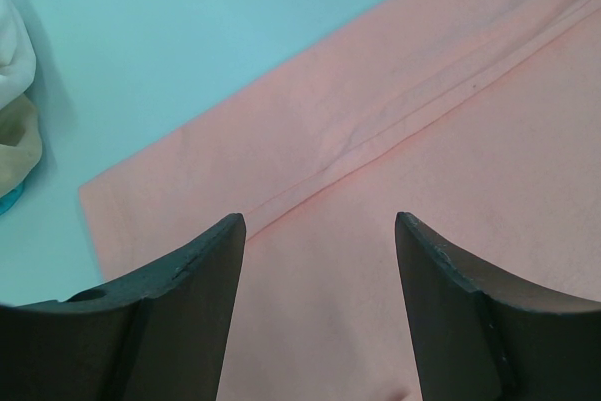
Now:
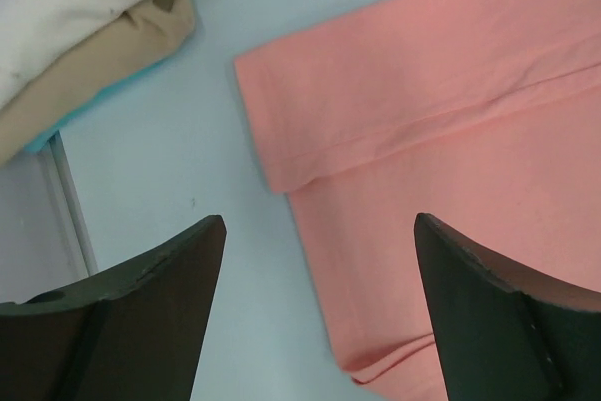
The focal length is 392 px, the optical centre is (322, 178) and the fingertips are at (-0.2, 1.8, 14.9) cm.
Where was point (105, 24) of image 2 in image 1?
out of view
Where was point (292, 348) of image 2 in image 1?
out of view
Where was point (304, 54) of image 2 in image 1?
[146, 169]
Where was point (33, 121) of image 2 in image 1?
out of view
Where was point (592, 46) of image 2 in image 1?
[397, 104]
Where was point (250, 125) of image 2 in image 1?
[95, 248]
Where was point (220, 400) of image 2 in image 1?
out of view
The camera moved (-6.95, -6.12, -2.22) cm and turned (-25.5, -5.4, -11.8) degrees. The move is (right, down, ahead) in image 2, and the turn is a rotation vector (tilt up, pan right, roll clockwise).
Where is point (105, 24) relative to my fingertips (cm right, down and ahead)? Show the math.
Same point in image 1: out of view, so can't triangulate
Estimated depth ≈ 23.4 cm
Right of the camera ≈ -13.1 cm
Down from the camera ≈ -9.3 cm
From the fingertips = (right, down, depth) - fingertips = (-13.1, -9.3, 23.4) - (-0.2, 1.8, 14.9) = (-12.9, -11.1, 8.5) cm
Between the fingers? no
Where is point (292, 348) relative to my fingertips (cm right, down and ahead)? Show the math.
Same point in image 1: out of view, so can't triangulate
Estimated depth ≈ 28.1 cm
Right of the camera = (x - centre x) · depth / focal length = (292 - 322) · 28.1 / 392 = -2.2 cm
Down from the camera = (y - centre y) · depth / focal length = (348 - 178) · 28.1 / 392 = 12.2 cm
From the fingertips = (right, down, depth) - fingertips = (-2.2, 12.2, 28.1) - (-0.2, 1.8, 14.9) = (-2.0, 10.4, 13.2) cm
Between the fingers? no
